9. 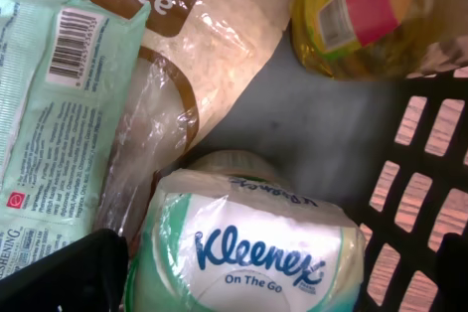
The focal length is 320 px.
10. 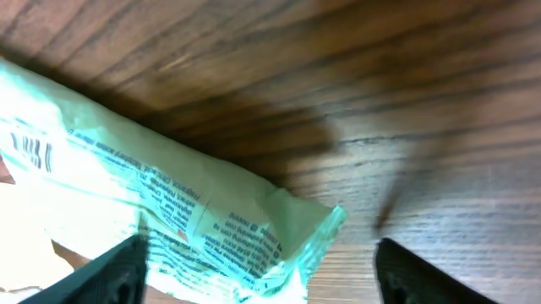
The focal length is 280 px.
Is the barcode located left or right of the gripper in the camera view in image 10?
left
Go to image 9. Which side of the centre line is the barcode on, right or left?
right
